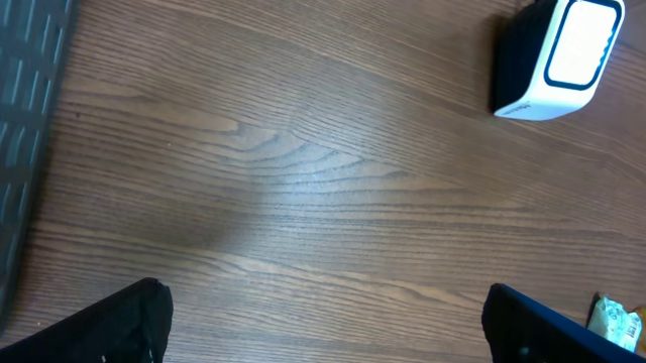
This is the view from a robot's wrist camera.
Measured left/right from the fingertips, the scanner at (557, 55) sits 9.1 in right.
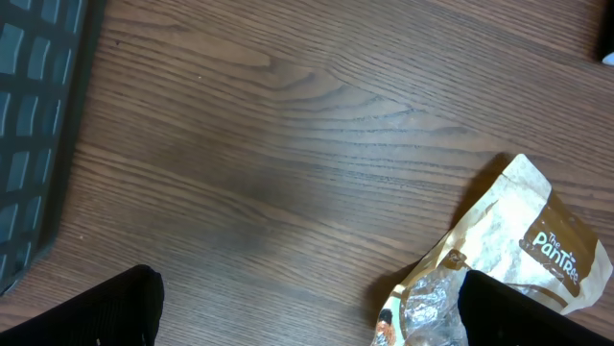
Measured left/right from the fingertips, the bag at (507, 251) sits 6.7 in right.
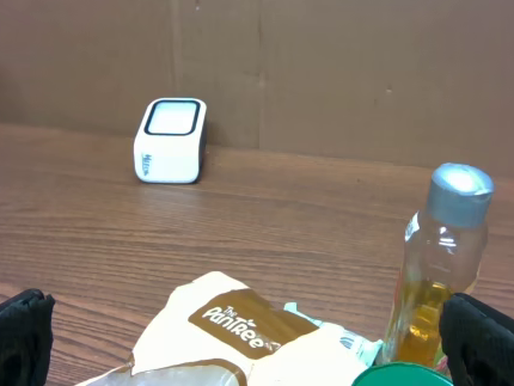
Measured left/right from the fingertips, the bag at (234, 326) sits 0.6 in left.
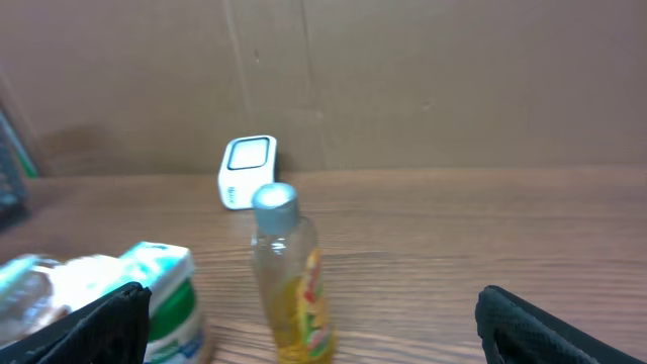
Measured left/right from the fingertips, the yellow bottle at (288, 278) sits 0.9 in left.
